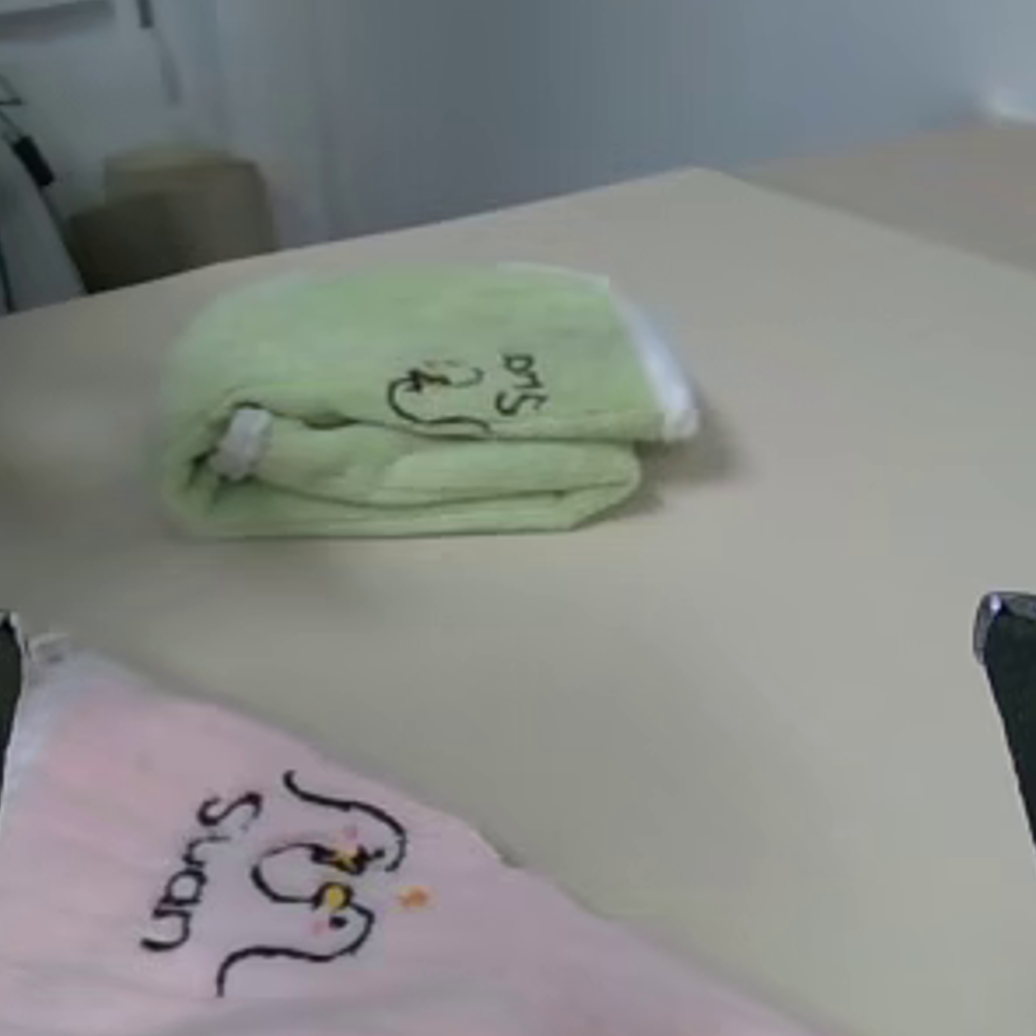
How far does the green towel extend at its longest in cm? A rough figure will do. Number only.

17

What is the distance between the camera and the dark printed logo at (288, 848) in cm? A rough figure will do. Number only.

30

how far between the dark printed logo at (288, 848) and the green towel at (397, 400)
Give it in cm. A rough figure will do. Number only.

17

